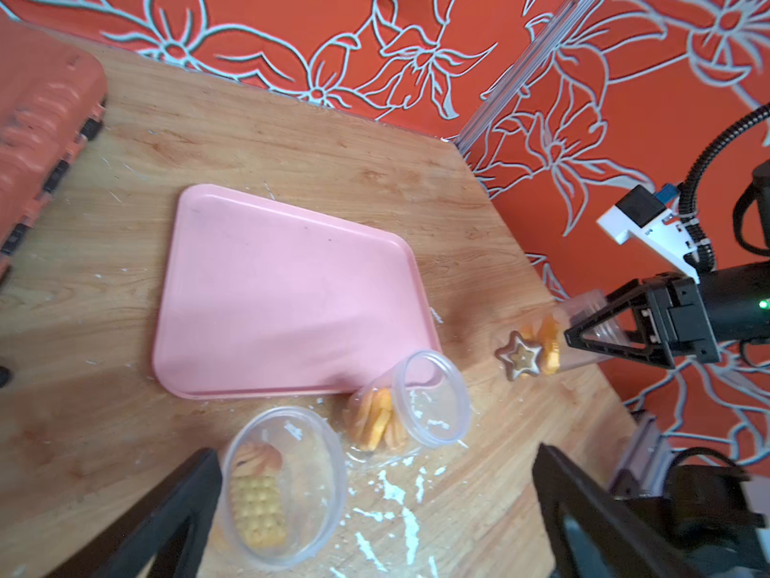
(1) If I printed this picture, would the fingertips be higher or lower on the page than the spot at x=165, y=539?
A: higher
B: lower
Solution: A: higher
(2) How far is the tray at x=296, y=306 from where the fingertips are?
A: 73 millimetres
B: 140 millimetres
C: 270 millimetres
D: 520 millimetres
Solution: C: 270 millimetres
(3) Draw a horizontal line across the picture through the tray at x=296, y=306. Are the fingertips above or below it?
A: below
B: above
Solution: A: below
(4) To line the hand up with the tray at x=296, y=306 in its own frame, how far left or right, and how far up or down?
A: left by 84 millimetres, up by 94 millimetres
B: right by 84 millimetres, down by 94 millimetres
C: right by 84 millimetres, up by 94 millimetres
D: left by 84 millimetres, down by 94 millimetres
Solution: D: left by 84 millimetres, down by 94 millimetres
